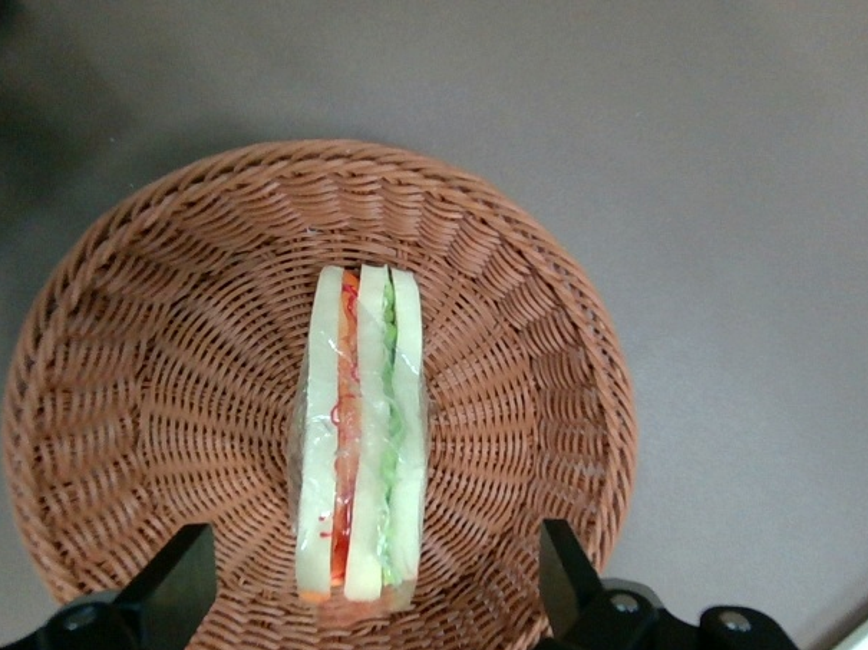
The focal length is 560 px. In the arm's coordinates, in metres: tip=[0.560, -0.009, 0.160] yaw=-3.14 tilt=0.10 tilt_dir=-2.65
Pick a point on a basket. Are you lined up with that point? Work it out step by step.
Basket: at (154, 360)
Where the gripper would land: (412, 451)
Offset right in the image: about -0.129 m
Offset up in the image: about 0.035 m
Image right, in the arm's axes = (cos(yaw), sin(yaw)) = (cos(-3.14), sin(-3.14)) = (-1.000, -0.002)
Image up, in the arm's axes = (-sin(yaw), cos(yaw)) = (0.002, -1.000)
Move = offset right * image right + offset up * image up = -0.129 * (-1.000, -0.002) + 0.035 * (0.002, -1.000) = (0.129, -0.035) m
Target = tip + move = (0.560, -0.009) + (0.129, -0.035) = (0.689, -0.044) m
Length of the move = sqrt(0.129^2 + (-0.035)^2) = 0.134 m
Lined up (within 0.02 m)? 0.134 >= 0.02, so no
